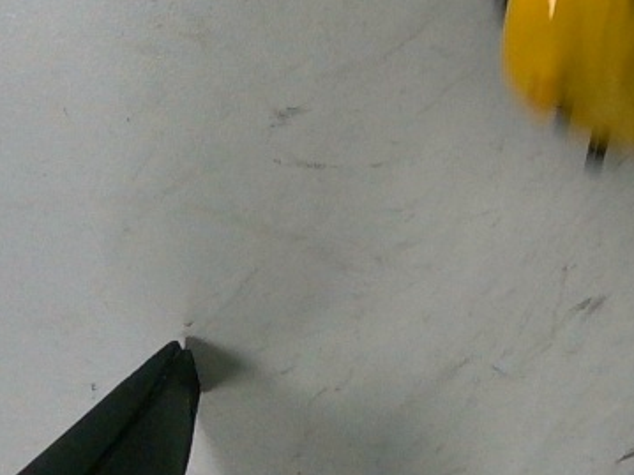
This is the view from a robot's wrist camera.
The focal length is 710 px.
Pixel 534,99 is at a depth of 7.4 cm.
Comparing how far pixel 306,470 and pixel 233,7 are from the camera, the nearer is pixel 233,7.
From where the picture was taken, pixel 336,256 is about 10.0 cm away.
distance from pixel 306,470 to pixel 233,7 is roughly 7.0 cm
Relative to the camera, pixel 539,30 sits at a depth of 6.7 cm.
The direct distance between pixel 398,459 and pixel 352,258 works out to 3.4 cm.
